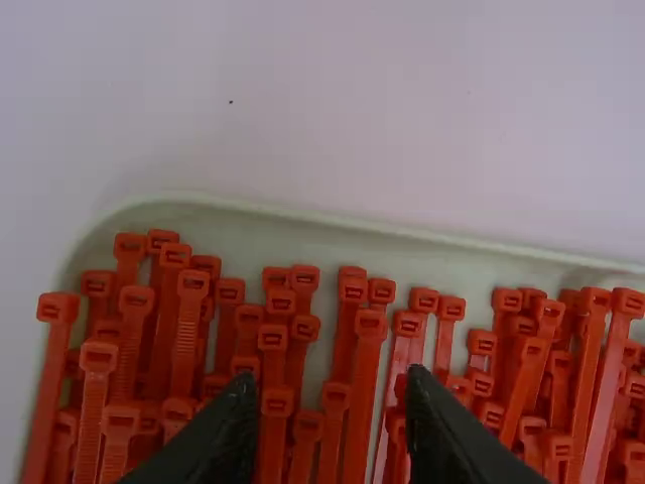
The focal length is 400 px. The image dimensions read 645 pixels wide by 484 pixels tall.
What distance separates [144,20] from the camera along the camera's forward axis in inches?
5.58

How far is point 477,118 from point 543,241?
55mm

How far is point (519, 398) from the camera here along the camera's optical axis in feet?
0.436

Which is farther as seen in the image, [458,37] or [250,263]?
[458,37]

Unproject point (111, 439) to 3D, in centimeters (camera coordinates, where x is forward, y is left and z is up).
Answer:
(10.7, 6.1, -5.3)

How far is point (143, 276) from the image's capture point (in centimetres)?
12.8

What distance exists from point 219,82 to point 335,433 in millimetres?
128

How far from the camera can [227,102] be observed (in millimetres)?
142

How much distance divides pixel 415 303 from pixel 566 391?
62 mm

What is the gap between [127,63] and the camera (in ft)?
0.457

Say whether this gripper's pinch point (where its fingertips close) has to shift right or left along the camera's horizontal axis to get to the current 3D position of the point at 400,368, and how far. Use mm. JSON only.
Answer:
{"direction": "right", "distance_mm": 24}

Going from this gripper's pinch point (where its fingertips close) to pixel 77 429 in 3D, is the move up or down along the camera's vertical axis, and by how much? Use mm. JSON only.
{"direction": "down", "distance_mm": 18}

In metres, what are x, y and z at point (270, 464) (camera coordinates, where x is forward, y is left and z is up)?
(0.121, 0.019, -0.068)

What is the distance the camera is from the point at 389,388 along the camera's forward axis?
13.5 centimetres

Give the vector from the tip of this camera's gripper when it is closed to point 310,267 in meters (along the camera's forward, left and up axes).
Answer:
(0.038, 0.007, 0.027)

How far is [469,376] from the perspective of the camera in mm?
136

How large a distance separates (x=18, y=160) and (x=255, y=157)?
78 mm

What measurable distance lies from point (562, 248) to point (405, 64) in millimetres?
95

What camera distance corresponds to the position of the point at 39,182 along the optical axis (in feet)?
0.428

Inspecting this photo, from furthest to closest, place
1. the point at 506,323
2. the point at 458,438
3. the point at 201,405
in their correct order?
the point at 506,323 → the point at 201,405 → the point at 458,438

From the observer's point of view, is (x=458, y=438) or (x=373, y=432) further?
(x=373, y=432)

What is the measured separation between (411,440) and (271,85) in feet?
0.409

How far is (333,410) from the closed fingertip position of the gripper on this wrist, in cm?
3.7

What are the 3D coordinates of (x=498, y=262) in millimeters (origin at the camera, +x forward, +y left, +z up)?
(146, -62, -6)

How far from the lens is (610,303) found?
13.6 centimetres

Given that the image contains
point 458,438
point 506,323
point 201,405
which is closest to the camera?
point 458,438

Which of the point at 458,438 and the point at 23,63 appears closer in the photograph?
the point at 458,438
